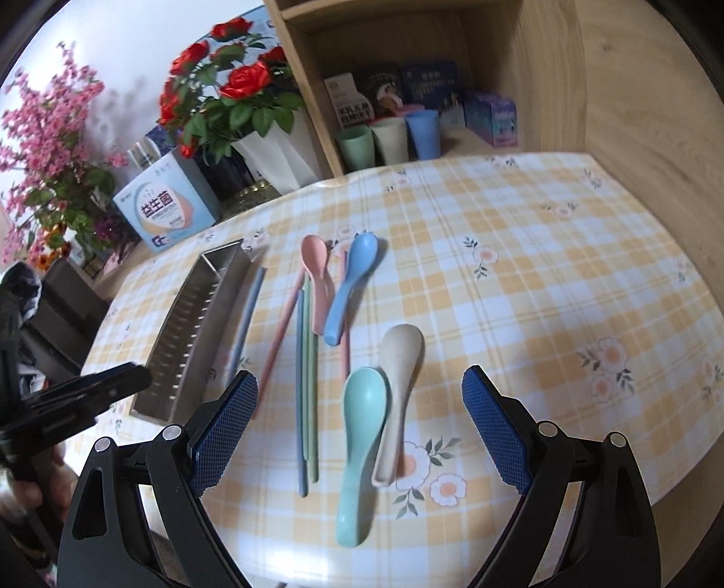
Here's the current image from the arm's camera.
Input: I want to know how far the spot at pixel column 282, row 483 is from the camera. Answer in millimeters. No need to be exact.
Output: 195 millimeters.
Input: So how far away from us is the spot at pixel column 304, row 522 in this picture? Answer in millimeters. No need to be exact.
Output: Its depth is about 168 millimeters.
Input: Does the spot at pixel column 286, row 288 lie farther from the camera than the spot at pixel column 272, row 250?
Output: No.
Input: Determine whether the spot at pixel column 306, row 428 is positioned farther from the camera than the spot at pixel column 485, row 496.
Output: Yes.
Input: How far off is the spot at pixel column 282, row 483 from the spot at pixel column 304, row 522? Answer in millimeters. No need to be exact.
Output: Close to 40 millimeters.
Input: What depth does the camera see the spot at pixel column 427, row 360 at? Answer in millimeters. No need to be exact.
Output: The camera is 235 millimeters from the spot at pixel column 427, row 360.
